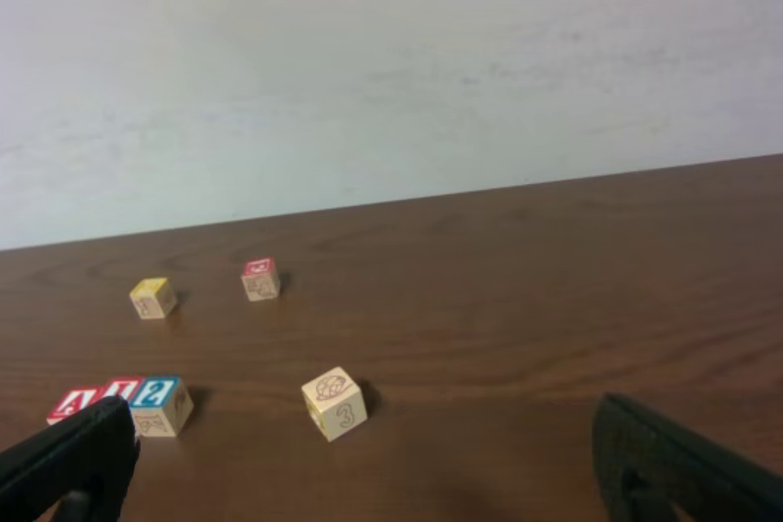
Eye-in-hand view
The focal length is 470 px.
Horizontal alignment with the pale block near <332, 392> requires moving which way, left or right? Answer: left
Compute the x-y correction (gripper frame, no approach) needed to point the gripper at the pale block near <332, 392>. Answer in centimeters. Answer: left: 1.6cm / down: 13.2cm
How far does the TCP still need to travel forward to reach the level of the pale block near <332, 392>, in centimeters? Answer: around 16.8cm
